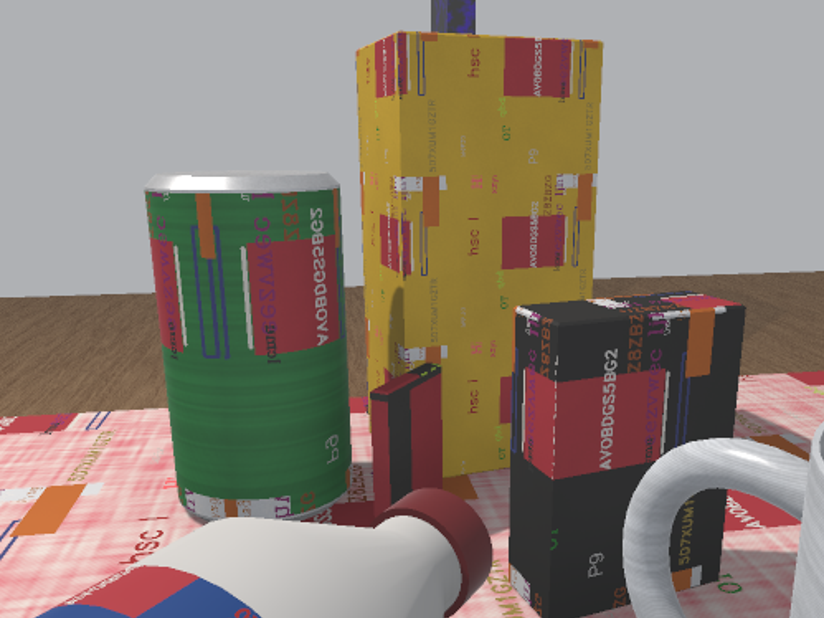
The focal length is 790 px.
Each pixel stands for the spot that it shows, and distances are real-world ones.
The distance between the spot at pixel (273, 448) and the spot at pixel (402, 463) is 45 mm.
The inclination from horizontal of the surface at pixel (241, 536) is 2°.
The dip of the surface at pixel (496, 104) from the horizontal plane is 90°.
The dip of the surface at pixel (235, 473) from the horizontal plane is 90°.
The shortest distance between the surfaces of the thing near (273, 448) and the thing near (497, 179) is 21 mm.
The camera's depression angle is 12°.
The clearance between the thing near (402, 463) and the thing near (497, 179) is 7 mm.
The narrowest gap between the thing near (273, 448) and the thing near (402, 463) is 21 mm.
